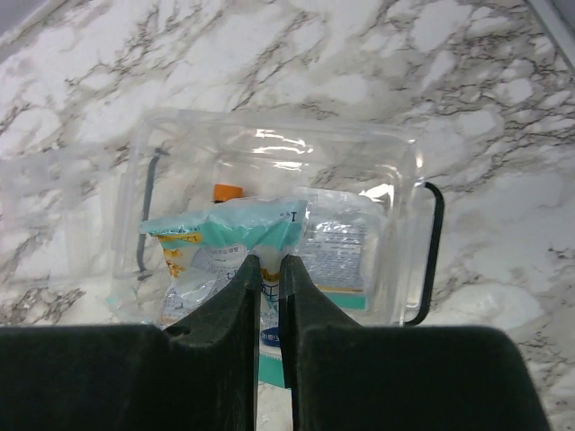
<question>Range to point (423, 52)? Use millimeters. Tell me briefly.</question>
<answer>Point (423, 52) appears at a camera distance of 338 millimeters.</answer>
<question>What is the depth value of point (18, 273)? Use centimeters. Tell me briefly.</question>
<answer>Point (18, 273) is at a depth of 44.9 centimeters.</answer>
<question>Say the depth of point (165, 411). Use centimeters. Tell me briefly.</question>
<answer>Measured from the camera, point (165, 411) is 3.2 centimeters away.</answer>
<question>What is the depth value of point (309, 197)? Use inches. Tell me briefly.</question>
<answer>From where the picture was taken, point (309, 197) is about 14.1 inches away.</answer>
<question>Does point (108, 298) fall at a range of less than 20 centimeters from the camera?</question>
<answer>nope</answer>
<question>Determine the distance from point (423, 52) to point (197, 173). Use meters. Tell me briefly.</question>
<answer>The distance separating point (423, 52) and point (197, 173) is roughly 0.261 meters.</answer>
